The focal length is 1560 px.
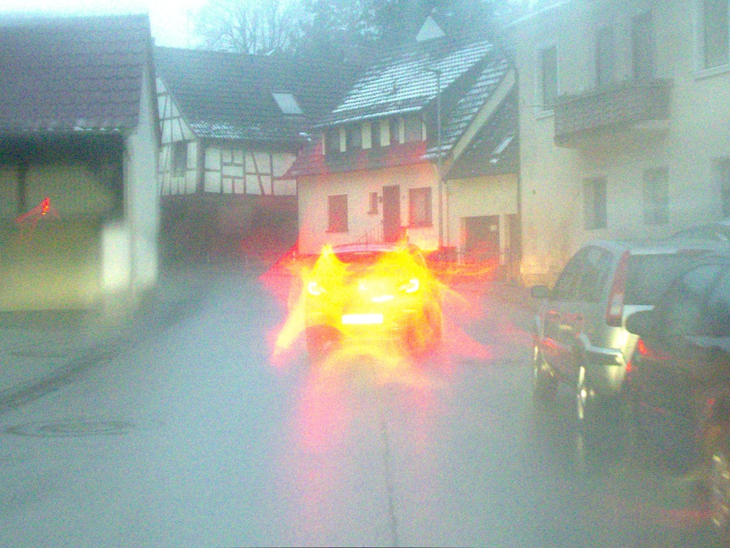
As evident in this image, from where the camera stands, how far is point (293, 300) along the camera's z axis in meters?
19.9

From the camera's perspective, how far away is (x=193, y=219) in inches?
2482

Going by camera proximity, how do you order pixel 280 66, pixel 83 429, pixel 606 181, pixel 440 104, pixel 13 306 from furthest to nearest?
pixel 280 66 > pixel 440 104 > pixel 606 181 > pixel 13 306 > pixel 83 429

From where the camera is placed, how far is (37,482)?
1008 centimetres

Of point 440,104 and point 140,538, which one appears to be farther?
point 440,104

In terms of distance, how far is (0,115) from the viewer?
28.2 m

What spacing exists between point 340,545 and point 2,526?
73.3 inches

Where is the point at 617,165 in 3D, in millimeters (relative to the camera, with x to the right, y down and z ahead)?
(5837, -2487, 36180)

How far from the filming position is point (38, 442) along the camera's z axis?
12073 millimetres

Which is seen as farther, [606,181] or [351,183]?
[351,183]

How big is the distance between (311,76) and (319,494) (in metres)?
58.7

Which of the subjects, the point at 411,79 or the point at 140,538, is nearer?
the point at 140,538

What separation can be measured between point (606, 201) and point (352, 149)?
23569mm

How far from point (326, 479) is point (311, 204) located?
5427cm

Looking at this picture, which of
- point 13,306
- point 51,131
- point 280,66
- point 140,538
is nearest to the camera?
point 140,538

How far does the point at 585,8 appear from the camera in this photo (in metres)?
36.9

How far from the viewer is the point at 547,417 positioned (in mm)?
13136

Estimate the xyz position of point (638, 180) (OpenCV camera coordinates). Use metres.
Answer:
(6.14, -2.09, 35.14)

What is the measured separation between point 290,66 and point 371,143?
10.1 m

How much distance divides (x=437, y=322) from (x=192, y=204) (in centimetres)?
4414

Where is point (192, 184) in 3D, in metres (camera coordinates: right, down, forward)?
(-6.93, -3.55, 62.66)

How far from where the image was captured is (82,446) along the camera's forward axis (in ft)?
38.5

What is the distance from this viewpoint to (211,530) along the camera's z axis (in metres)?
8.30
